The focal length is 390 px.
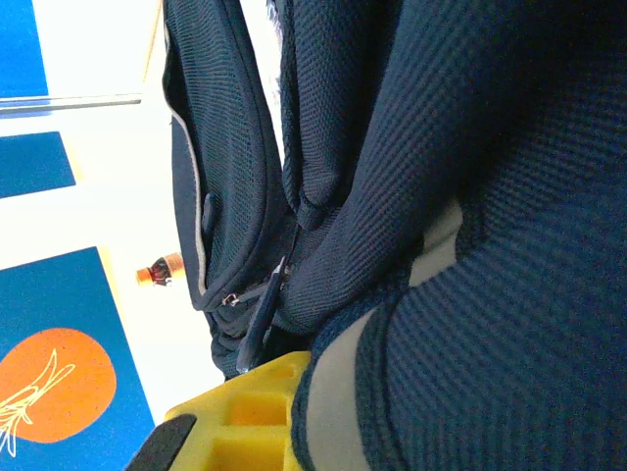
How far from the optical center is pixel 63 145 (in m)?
0.645

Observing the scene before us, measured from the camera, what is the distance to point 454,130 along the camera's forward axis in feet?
0.197

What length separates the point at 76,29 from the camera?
0.503 meters

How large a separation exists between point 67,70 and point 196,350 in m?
0.490

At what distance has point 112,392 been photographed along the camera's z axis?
599 millimetres

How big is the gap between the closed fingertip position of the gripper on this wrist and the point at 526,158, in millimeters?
66

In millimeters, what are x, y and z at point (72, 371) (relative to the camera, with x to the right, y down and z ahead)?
(-365, 210, 582)

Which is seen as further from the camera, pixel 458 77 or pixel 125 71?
pixel 125 71

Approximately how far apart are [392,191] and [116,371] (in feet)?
2.192

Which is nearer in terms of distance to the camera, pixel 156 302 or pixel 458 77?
pixel 458 77

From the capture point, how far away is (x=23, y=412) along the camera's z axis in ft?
1.786

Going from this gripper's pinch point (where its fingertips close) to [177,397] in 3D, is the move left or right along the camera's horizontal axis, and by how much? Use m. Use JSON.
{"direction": "left", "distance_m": 0.224}

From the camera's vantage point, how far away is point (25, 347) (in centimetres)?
56.3

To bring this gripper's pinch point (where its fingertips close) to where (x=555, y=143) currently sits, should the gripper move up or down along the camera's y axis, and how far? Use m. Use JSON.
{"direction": "up", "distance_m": 0.048}

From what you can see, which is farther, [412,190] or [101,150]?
[101,150]

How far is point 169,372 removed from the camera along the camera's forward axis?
2.109ft

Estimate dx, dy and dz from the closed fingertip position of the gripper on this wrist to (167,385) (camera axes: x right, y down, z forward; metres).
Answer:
(-0.241, 0.218, 0.542)

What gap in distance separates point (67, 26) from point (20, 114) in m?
0.204

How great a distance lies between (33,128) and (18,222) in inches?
6.25

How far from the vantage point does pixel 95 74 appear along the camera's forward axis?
60.0 centimetres

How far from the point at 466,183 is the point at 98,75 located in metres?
0.695

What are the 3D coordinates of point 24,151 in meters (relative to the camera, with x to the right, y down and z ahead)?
(-0.465, -0.134, 0.617)

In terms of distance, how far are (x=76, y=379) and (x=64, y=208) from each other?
272 mm

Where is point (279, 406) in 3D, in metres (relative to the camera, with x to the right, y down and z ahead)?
(-0.006, 0.033, 0.072)

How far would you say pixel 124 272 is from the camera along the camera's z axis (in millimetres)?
645
